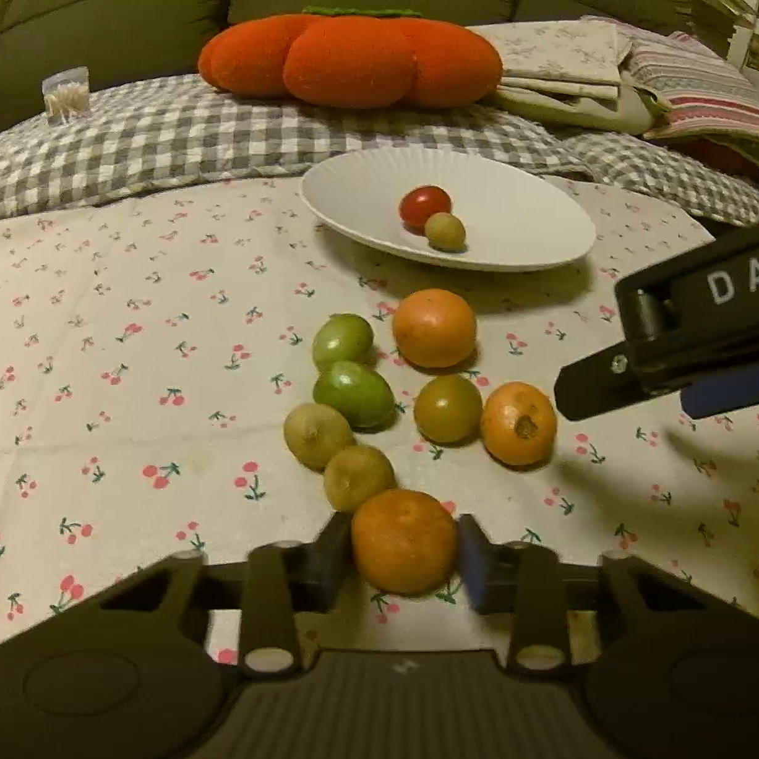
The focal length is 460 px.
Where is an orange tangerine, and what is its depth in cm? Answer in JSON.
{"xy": [405, 542], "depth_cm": 13.0}
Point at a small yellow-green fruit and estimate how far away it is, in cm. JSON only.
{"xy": [445, 230], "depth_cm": 29.2}
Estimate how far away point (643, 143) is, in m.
0.523
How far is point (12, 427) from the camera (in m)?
0.175
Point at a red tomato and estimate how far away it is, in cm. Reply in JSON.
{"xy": [424, 205], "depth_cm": 29.9}
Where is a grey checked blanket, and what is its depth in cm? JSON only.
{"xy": [164, 150], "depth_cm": 33.8}
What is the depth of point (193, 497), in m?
0.170
